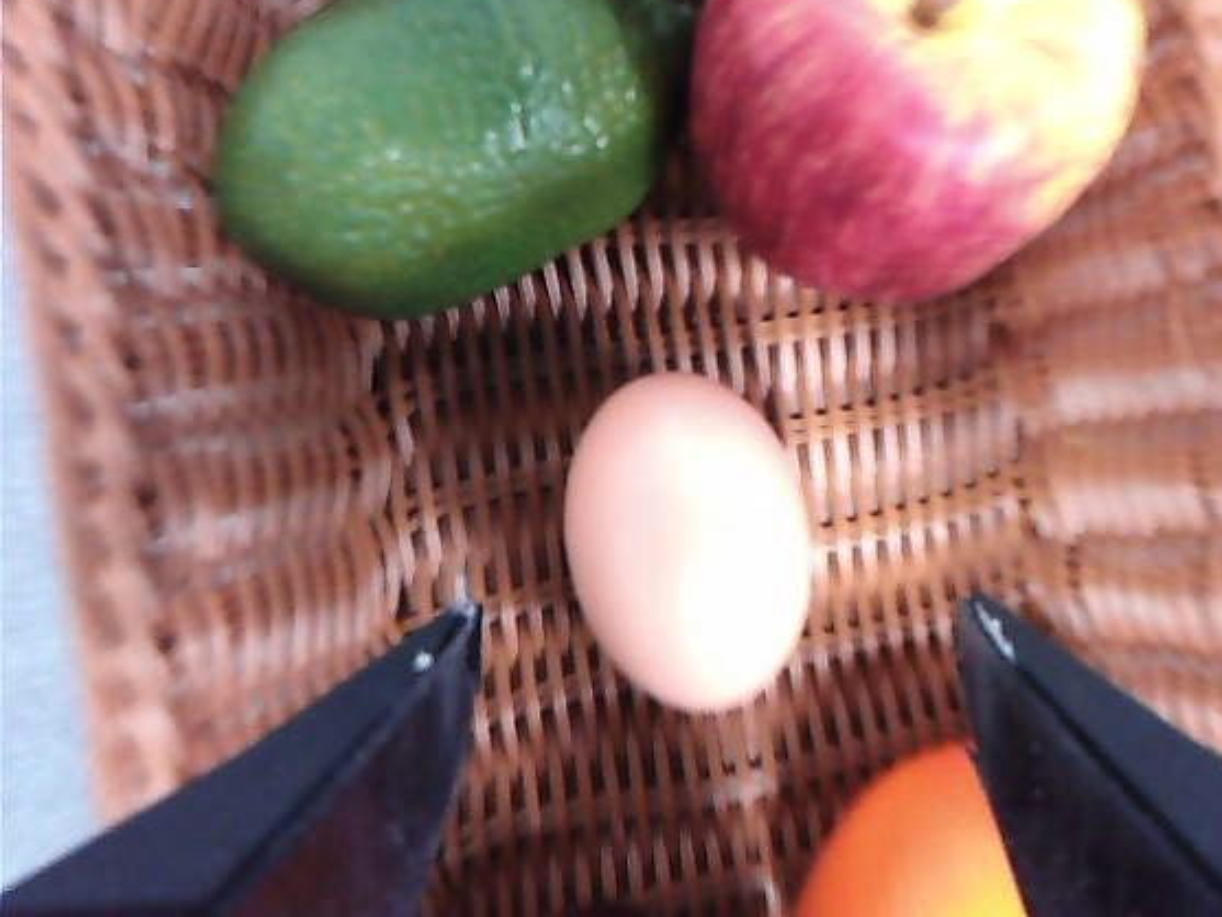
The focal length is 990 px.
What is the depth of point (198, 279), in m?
0.17
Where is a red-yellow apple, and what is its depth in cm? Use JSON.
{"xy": [924, 29], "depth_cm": 14.3}
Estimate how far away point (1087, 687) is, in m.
0.10
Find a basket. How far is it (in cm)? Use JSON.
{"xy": [1104, 439], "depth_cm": 19.3}
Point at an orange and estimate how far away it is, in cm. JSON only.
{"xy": [913, 850], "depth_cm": 16.0}
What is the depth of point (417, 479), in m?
0.20
